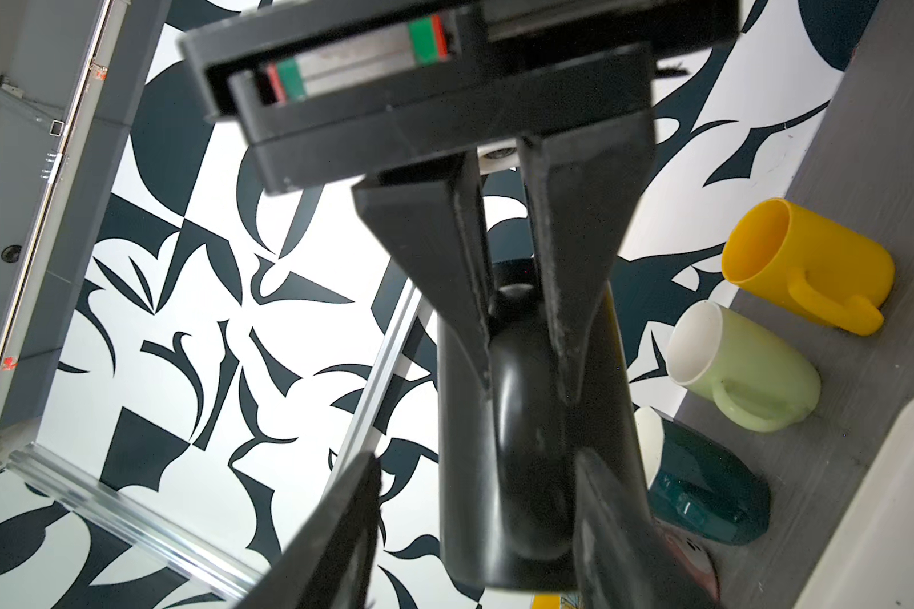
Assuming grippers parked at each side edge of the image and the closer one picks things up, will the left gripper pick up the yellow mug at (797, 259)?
No.

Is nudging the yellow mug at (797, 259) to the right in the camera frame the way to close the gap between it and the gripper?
No.

